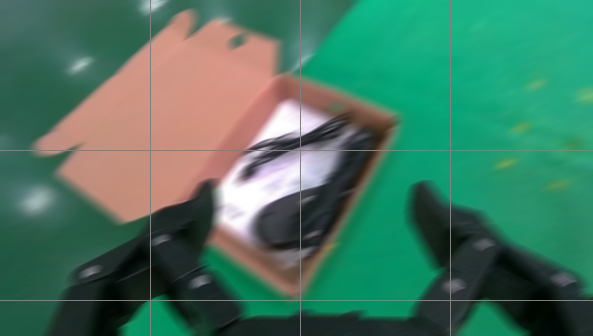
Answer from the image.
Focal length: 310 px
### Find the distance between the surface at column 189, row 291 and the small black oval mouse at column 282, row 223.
26.9 centimeters

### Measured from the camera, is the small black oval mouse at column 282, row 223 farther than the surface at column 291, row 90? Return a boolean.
false

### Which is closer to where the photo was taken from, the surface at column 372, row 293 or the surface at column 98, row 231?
the surface at column 372, row 293

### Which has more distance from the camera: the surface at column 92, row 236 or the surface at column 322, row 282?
the surface at column 92, row 236

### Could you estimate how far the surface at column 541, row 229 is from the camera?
32.3 centimeters

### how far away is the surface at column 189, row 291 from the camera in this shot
8.4 centimeters

